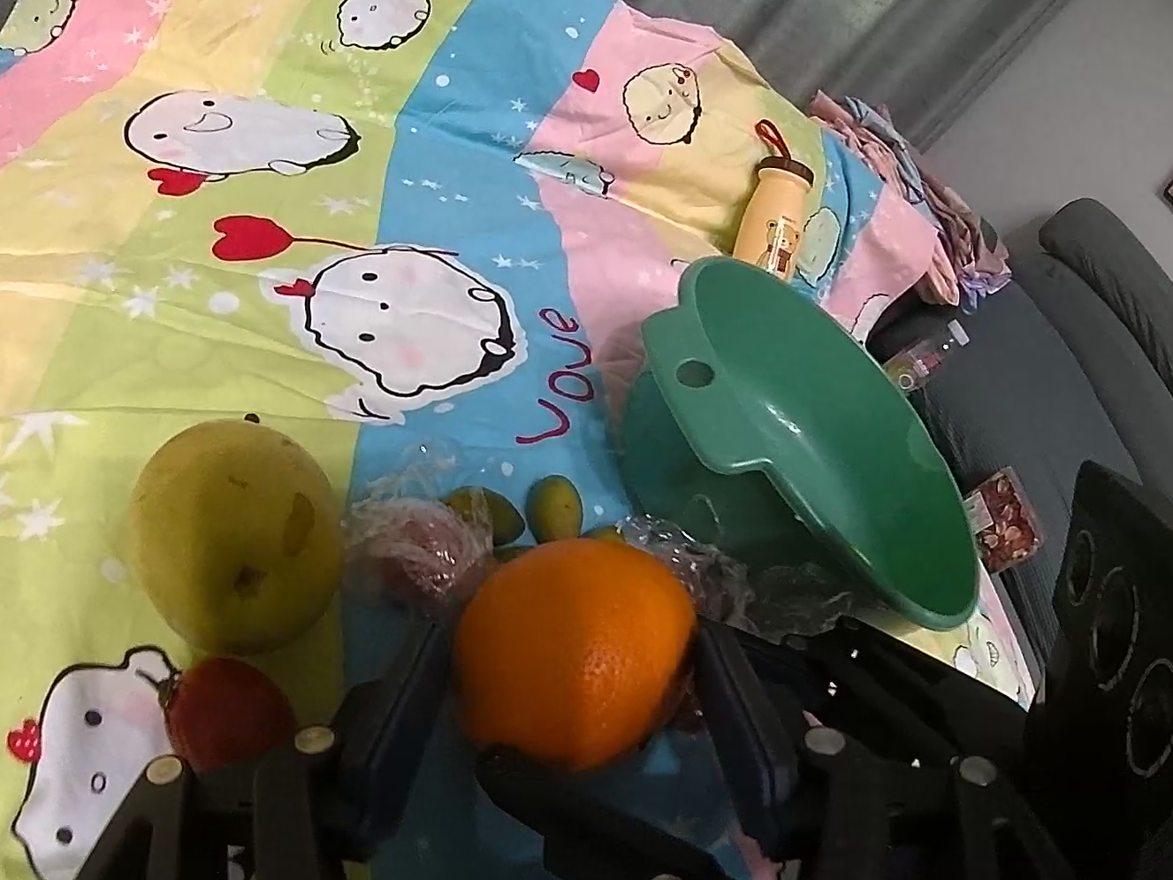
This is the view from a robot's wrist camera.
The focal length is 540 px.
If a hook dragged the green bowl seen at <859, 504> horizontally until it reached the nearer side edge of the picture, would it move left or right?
right
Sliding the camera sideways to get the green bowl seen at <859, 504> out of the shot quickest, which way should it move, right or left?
left
